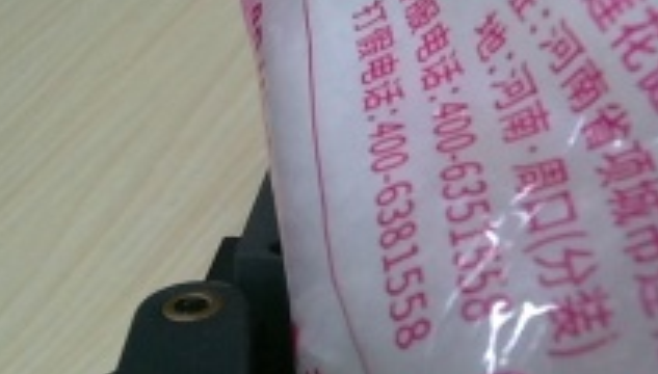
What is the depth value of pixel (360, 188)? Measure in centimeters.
8.2 cm

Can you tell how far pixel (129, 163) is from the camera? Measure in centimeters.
25.7 cm

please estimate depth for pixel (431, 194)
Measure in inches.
2.9 in

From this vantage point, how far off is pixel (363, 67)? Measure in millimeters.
91 mm

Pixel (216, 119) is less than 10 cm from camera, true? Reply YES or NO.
NO

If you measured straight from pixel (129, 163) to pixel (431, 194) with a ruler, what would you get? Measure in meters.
0.201 m

